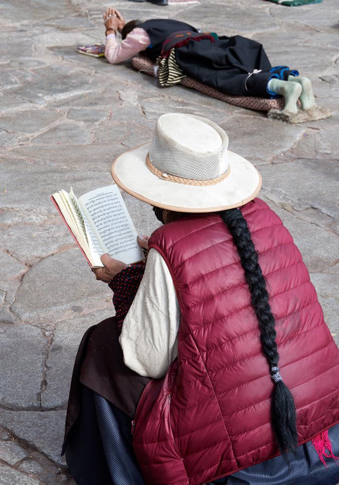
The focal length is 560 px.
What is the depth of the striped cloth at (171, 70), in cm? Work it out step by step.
Edge pixels: (164, 56), (174, 85)
True span ~ 31.7 cm
Span in pixels = sqrt((174 - 164)**2 + (85 - 56)**2) = 31 px
Depth = focal length * true span / span in pixels = 560 * 31.7 / 31 = 572.6 cm
